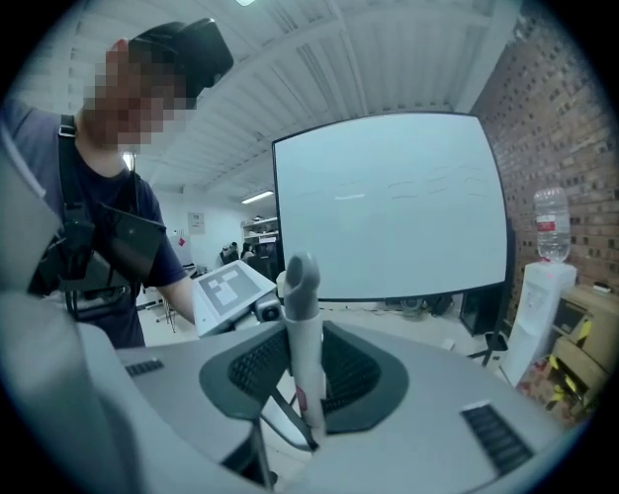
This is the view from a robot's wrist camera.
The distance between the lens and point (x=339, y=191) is 62 cm.
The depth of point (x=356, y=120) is 55 cm.
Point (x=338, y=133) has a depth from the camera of 59 cm.
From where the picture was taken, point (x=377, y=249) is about 59 cm away.
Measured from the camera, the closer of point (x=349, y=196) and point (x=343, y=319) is point (x=349, y=196).
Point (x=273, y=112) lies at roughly 154 cm from the camera.
